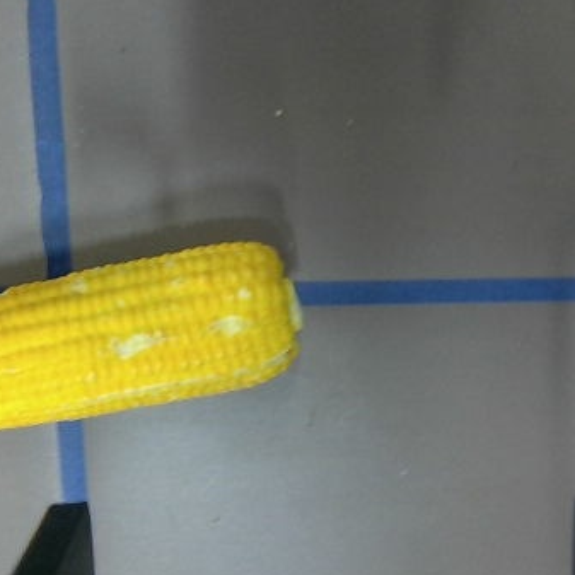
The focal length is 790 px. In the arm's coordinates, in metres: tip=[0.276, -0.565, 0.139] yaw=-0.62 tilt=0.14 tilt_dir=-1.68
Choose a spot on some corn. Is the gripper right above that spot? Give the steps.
Corn: pixel (202, 321)
Spot straight below the gripper: (284, 334)
Gap right in the image: about -0.027 m
Gap up in the image: about 0.007 m
Image right, in the arm's axes = (cos(yaw), sin(yaw)) = (cos(-0.62), sin(-0.62)) = (0.814, -0.581)
Image up, in the arm's axes = (-sin(yaw), cos(yaw)) = (0.581, 0.814)
Move = gap right * image right + gap up * image up = -0.027 * (0.814, -0.581) + 0.007 * (0.581, 0.814) = (-0.018, 0.021) m
Goal = tip + move = (0.276, -0.565) + (-0.018, 0.021) = (0.258, -0.544) m
Distance to move = sqrt((-0.018)^2 + 0.021^2) = 0.028 m
Lined up (within 0.02 m)? 0.028 >= 0.02, so no
